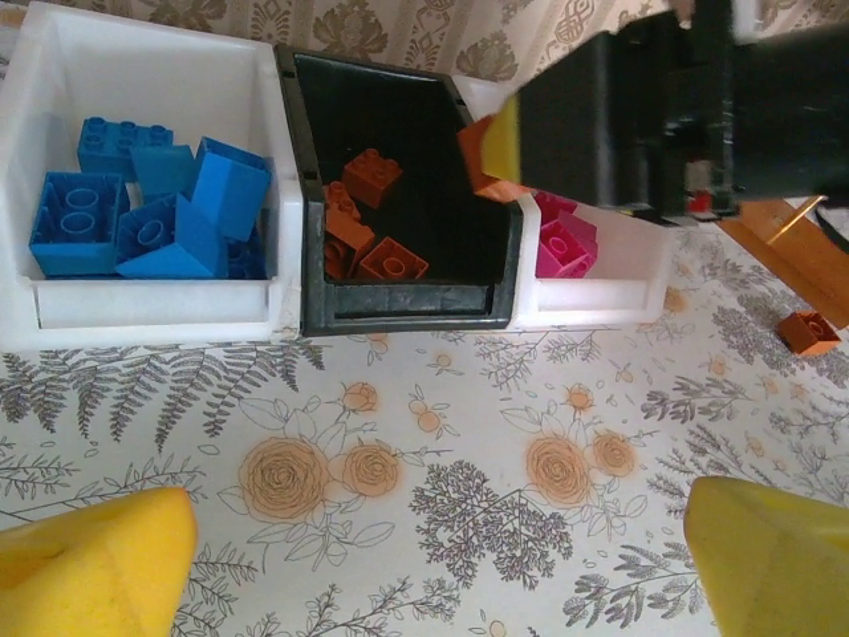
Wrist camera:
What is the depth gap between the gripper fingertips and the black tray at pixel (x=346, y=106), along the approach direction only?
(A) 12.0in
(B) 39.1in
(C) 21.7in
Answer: A
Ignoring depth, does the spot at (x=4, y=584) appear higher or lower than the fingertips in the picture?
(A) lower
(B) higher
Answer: A
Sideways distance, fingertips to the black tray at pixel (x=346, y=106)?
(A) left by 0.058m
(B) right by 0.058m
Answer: A
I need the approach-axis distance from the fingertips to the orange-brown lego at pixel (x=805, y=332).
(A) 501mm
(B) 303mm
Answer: B
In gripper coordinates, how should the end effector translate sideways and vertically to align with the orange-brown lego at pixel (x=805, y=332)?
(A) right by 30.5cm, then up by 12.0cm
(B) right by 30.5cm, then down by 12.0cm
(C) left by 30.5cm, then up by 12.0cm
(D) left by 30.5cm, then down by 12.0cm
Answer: B
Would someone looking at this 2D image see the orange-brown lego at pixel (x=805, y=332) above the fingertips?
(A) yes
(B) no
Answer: A
